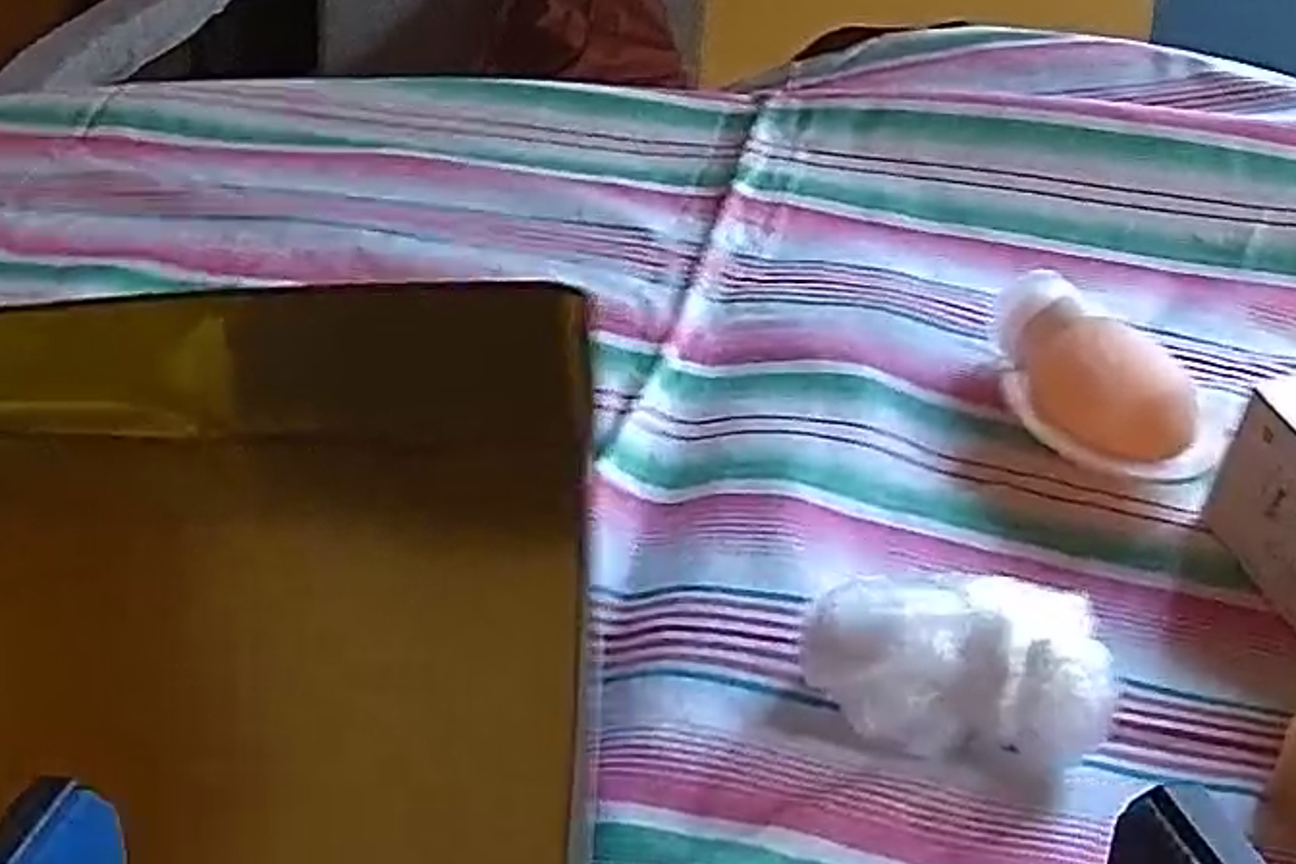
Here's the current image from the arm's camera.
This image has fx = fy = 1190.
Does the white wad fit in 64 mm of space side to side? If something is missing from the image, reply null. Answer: Yes
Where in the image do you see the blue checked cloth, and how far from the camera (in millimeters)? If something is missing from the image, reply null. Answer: null
